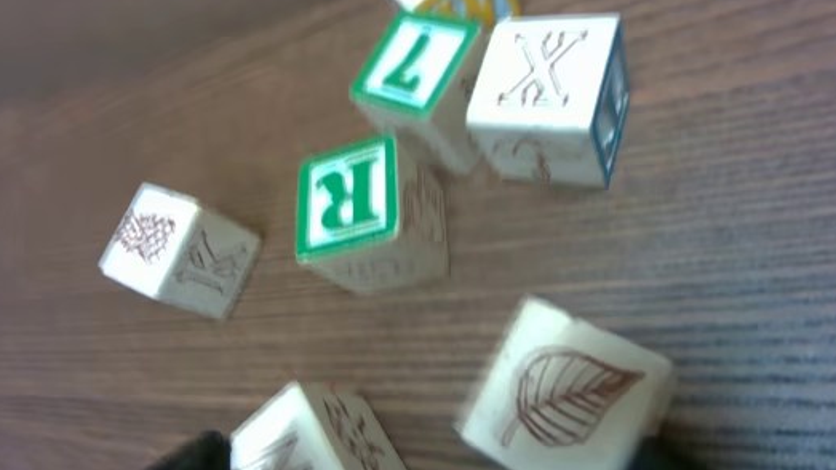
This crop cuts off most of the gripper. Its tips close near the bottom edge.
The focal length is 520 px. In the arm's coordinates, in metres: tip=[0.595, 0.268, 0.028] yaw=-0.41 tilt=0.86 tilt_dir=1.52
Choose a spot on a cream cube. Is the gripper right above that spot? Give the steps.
Cream cube: pixel (566, 406)
Spot straight below the gripper: (495, 462)
Offset right in the image ≈ 0.022 m
Offset up in the image ≈ 0.010 m
Image right, in the arm's axes = (cos(yaw), sin(yaw)) = (cos(-0.41), sin(-0.41)) = (0.917, -0.399)
Image up, in the arm's axes = (-sin(yaw), cos(yaw)) = (0.399, 0.917)
Move = offset right · image right + offset up · image up = 0.022 · (0.917, -0.399) + 0.010 · (0.399, 0.917) = (0.024, 0.000) m
New position = tip + move = (0.595, 0.268) + (0.024, 0.000) = (0.619, 0.268) m
Distance to move = √(0.024² + 0.000²) = 0.024 m
Lined up (within 0.02 m)? 0.024 ≥ 0.02, so no
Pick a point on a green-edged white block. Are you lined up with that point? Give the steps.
Green-edged white block: pixel (371, 242)
Spot straight below the gripper: (495, 462)
Offset right in the image ≈ -0.021 m
Offset up in the image ≈ 0.049 m
Image right, in the arm's axes = (cos(yaw), sin(yaw)) = (cos(-0.41), sin(-0.41)) = (0.917, -0.399)
Image up, in the arm's axes = (-sin(yaw), cos(yaw)) = (0.399, 0.917)
Move = offset right · image right + offset up · image up = -0.021 · (0.917, -0.399) + 0.049 · (0.399, 0.917) = (0.000, 0.053) m
New position = tip + move = (0.595, 0.268) + (0.000, 0.053) = (0.595, 0.321) m
Distance to move = √(0.000² + 0.053²) = 0.053 m
Lined up (within 0.02 m)? 0.053 ≥ 0.02, so no
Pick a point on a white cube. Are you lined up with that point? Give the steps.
White cube: pixel (179, 254)
Spot straight below the gripper: (495, 462)
Offset right in the image ≈ -0.087 m
Offset up in the image ≈ 0.056 m
Image right, in the arm's axes = (cos(yaw), sin(yaw)) = (cos(-0.41), sin(-0.41)) = (0.917, -0.399)
Image up, in the arm's axes = (-sin(yaw), cos(yaw)) = (0.399, 0.917)
Move = offset right · image right + offset up · image up = -0.087 · (0.917, -0.399) + 0.056 · (0.399, 0.917) = (-0.057, 0.086) m
New position = tip + move = (0.595, 0.268) + (-0.057, 0.086) = (0.538, 0.354) m
Distance to move = √((-0.057)² + 0.086²) = 0.103 m
Lined up (within 0.02 m)? 0.103 ≥ 0.02, so no
